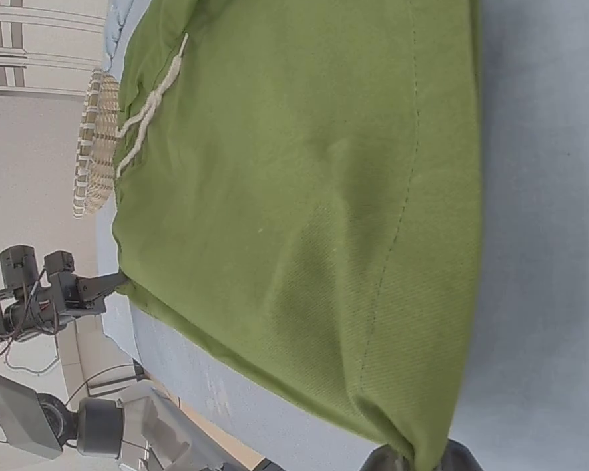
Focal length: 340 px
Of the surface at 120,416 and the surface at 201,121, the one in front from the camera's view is the surface at 201,121.
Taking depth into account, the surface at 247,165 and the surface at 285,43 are sixty-two millimetres apart.
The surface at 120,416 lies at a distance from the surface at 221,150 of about four hundred forty-seven millimetres.
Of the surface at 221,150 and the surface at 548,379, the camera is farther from the surface at 221,150.
